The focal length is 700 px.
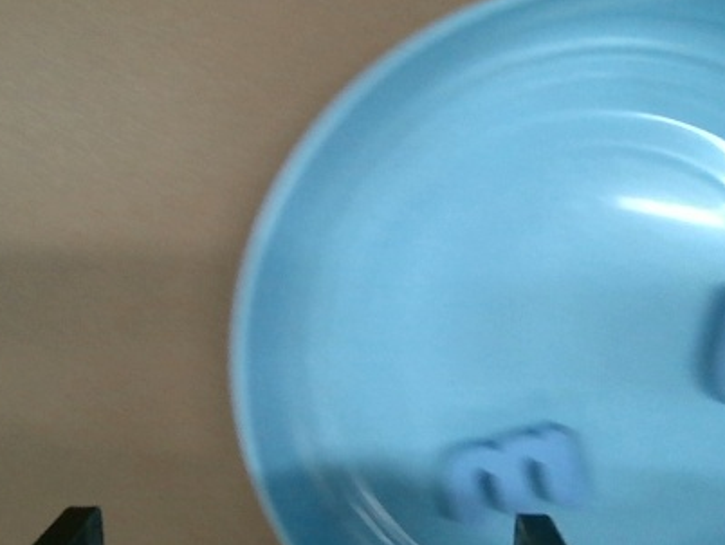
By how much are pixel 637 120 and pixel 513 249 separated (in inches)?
1.87

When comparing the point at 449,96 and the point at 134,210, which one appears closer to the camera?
the point at 449,96

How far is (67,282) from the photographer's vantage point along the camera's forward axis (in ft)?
0.710

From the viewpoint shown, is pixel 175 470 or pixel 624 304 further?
pixel 175 470

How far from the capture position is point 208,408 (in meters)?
0.216

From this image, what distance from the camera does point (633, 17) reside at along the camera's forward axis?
177 mm

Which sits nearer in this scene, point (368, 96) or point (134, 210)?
point (368, 96)

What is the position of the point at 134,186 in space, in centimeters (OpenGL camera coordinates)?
(-6.9, 2.6, -21.1)

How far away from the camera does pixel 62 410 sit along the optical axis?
0.221 metres

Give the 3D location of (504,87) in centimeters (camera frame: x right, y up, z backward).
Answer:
(3.8, 5.0, -19.0)

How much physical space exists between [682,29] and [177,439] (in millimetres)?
183

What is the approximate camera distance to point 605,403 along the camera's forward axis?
0.642 ft

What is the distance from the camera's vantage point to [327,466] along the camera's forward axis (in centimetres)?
20.2

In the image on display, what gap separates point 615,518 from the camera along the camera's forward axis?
19.9 cm

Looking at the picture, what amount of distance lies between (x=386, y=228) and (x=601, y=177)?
0.197ft

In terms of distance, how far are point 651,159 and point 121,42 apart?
0.510 ft

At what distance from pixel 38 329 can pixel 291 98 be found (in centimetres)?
10.8

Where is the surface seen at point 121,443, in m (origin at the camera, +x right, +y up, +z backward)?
(-0.076, -0.054, -0.220)

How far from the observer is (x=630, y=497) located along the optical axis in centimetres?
19.8

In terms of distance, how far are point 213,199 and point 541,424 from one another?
0.116m

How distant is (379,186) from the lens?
0.642ft
